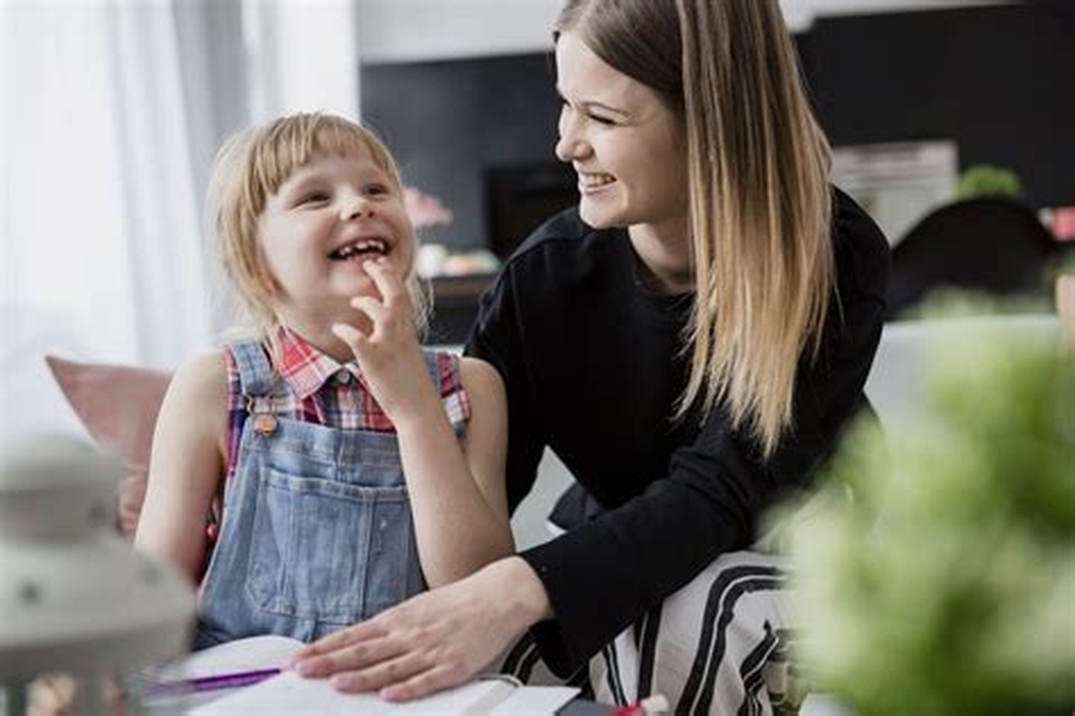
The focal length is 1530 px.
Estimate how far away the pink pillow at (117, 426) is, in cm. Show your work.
Edge pixels: (128, 365), (128, 535)
True size: about 24.2 cm
Size in the image = 535 - 365 = 170 px
Distance from the camera = focal length * true size / size in the image = 1530 * 24.2 / 170 = 217.8 cm
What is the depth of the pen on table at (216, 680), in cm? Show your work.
Edge pixels: (151, 689), (280, 672)
True size: about 8.8 cm
Size in the image = sqrt((280 - 151)^2 + (689 - 672)^2) = 130 px
Distance from the camera = focal length * true size / size in the image = 1530 * 8.8 / 130 = 103.6 cm
